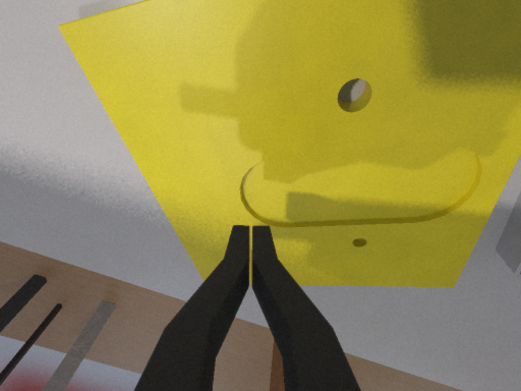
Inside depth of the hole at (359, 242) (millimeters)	4 millimeters
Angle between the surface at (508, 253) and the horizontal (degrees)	90°
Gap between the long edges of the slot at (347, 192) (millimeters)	46 millimeters
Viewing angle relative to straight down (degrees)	39°
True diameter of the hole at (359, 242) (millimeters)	8 millimeters
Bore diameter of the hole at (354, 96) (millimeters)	12 millimeters
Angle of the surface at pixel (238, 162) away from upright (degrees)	90°
